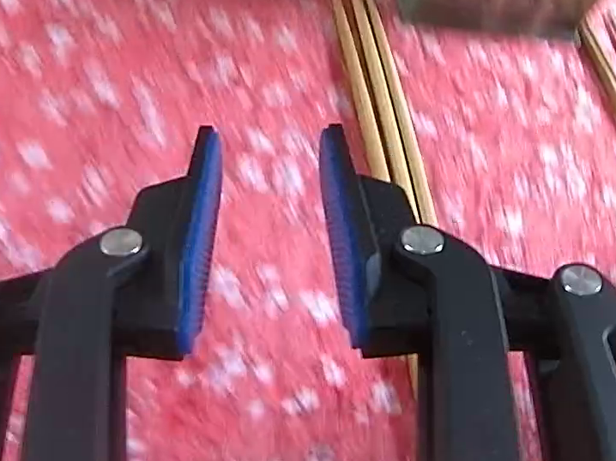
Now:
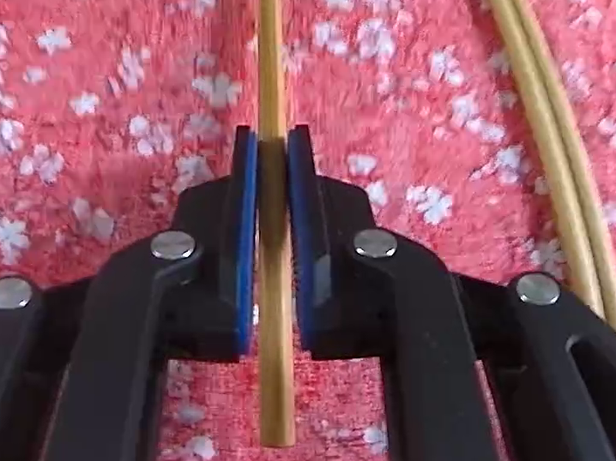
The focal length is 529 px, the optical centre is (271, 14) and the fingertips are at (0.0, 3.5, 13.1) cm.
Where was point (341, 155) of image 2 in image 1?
[252, 262]
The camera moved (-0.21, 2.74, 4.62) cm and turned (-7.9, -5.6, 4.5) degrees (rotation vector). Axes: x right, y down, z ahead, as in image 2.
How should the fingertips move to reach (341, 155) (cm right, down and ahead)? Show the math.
Same point in image 1: (252, 262)
Lens distortion: too large to triangulate
Depth by eye ≈ 14.3 cm
Right of the camera = (x - centre x) * depth / focal length = (341 - 271) * 14.3 / 529 = 1.9 cm
Down from the camera = (y - centre y) * depth / focal length = (155 - 14) * 14.3 / 529 = 3.8 cm
Offset = (right, down, depth) - fingertips = (1.9, 3.8, 14.3) - (0.0, 3.5, 13.1) = (1.9, 0.3, 1.2) cm
Would closing now pinch that exact spot? maybe
